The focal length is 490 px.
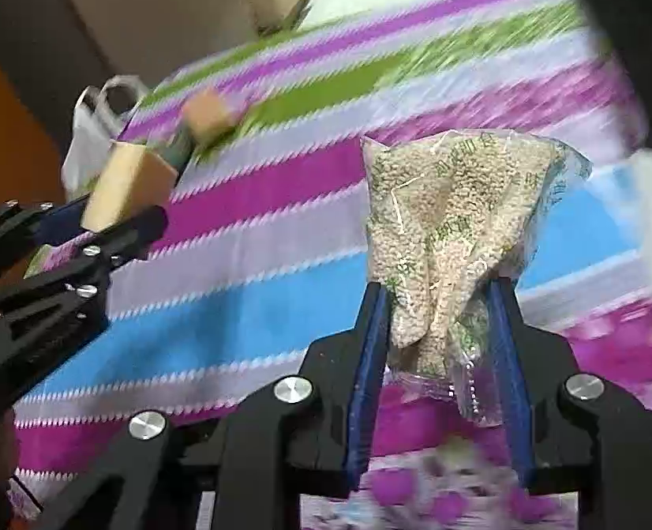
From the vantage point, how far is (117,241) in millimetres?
219

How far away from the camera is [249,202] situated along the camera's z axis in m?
0.393

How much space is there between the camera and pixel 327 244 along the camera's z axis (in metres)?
0.330

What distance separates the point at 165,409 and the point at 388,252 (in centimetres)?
24.5

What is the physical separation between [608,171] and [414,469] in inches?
8.23

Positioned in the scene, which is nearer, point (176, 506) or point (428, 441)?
point (176, 506)

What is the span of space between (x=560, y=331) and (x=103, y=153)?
2.660ft

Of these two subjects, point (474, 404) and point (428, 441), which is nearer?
point (474, 404)

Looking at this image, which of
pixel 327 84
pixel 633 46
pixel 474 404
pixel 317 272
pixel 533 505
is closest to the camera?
pixel 474 404

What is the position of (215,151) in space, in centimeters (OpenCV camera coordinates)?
(-11.2, -10.7, 46.5)

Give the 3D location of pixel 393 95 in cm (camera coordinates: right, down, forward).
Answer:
(5.6, -14.4, 39.7)

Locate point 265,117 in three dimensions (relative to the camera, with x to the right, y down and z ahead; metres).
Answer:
(-0.063, -0.142, 0.464)

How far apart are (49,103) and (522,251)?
119.1 centimetres

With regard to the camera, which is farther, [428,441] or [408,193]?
[428,441]

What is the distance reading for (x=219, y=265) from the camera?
36.6 centimetres

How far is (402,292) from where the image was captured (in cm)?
12.5

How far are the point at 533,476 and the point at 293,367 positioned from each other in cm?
22.5

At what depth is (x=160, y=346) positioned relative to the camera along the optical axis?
34.5 centimetres

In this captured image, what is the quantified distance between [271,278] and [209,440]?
25.6 cm

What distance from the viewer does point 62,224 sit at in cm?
23.9

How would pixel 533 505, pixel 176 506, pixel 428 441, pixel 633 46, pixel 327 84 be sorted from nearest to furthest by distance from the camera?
pixel 176 506 < pixel 533 505 < pixel 428 441 < pixel 327 84 < pixel 633 46

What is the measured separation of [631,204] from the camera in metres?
0.240

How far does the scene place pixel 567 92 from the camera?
0.311m
